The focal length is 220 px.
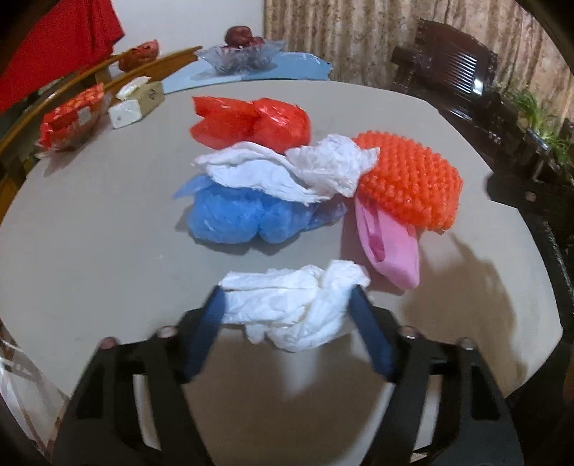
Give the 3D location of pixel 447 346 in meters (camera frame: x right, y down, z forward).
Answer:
(0.062, 0.043, 0.061)

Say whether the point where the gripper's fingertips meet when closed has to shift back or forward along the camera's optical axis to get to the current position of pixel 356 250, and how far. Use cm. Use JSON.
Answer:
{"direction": "forward", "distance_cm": 3.1}

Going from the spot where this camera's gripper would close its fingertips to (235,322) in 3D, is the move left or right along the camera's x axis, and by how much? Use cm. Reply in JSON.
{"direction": "left", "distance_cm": 3.0}

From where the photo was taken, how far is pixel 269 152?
0.494ft

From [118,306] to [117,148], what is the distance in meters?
0.299

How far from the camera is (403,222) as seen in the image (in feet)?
0.484

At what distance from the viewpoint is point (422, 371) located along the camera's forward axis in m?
0.050

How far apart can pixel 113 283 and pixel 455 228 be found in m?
0.320

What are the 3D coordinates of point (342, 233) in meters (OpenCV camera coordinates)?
(0.042, -0.002, 0.171)

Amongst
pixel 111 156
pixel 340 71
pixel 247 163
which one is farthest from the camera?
pixel 340 71

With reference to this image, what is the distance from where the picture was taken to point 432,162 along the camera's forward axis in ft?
0.477

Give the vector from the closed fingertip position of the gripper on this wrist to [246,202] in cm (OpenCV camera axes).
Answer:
(-2.6, -5.6, 0.6)

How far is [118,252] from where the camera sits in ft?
0.519

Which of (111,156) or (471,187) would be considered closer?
(471,187)

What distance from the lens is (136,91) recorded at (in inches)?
12.07

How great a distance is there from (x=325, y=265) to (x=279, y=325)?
5.8 centimetres

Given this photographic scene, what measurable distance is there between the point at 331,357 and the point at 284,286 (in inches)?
2.12

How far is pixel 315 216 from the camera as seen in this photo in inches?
6.56

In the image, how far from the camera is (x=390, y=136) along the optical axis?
0.559ft

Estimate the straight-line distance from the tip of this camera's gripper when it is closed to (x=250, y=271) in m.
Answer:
0.036

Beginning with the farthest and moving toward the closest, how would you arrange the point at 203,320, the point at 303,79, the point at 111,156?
the point at 303,79
the point at 111,156
the point at 203,320

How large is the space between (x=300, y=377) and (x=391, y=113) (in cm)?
41.0

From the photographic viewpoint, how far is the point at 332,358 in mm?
117

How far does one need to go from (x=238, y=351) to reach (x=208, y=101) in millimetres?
170

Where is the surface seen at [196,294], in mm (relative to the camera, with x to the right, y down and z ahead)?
(-64, 41, 141)

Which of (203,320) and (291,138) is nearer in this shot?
(203,320)
